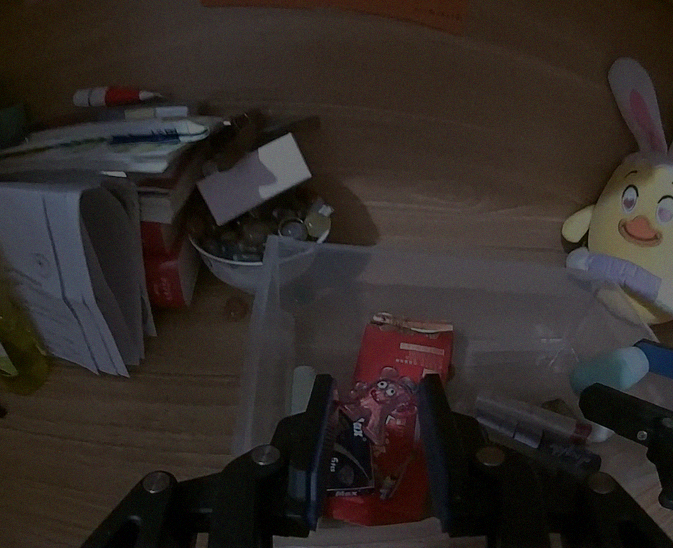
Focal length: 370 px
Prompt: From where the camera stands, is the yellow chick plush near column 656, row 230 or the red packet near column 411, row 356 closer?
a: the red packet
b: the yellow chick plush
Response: a

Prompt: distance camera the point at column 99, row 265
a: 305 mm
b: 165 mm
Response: b

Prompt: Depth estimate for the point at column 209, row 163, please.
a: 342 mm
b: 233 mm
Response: b

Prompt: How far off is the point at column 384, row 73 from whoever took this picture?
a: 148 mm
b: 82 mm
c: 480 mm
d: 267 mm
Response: d

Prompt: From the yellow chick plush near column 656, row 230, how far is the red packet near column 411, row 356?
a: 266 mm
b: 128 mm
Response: a

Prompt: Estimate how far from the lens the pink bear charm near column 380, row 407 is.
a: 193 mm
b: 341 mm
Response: a

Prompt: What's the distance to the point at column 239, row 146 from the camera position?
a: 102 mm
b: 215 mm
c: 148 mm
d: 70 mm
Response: b

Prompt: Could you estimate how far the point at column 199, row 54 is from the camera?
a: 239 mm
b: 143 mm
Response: a

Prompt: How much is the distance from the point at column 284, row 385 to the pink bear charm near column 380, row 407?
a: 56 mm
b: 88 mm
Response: a

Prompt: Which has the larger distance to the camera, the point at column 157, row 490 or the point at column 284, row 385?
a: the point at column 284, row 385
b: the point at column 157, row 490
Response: a

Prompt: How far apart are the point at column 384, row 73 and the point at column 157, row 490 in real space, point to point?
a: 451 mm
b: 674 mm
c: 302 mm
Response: c

